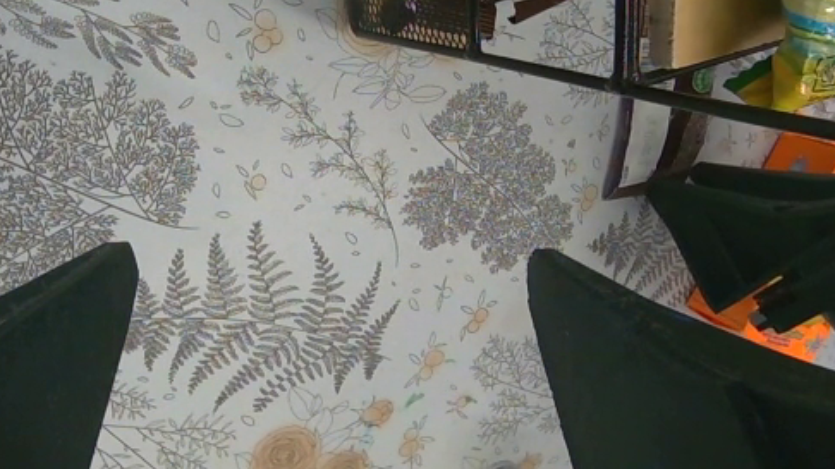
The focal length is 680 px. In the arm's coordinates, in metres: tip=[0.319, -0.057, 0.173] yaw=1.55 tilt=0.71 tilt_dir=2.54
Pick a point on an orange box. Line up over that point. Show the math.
Orange box: pixel (798, 152)
Where the gripper would land: (174, 122)
Gap right in the picture ≈ 0.394 m
Gap up in the picture ≈ -0.048 m
Picture right, in the arm's axes = (cos(yaw), sin(yaw)) = (cos(1.55), sin(1.55)) = (0.021, 1.000)
Picture up, in the arm's axes = (-sin(yaw), cos(yaw)) = (-1.000, 0.021)
Move = gap right × picture right + gap up × picture up = 0.394 × (0.021, 1.000) + (-0.048) × (-1.000, 0.021) = (0.056, 0.393) m
Goal = tip + move = (0.319, -0.057) + (0.056, 0.393) = (0.375, 0.336) m
Length of the move = √(0.056² + 0.393²) = 0.397 m
Lined up to begin with (within 0.02 m)? 0.397 ≥ 0.02, so no
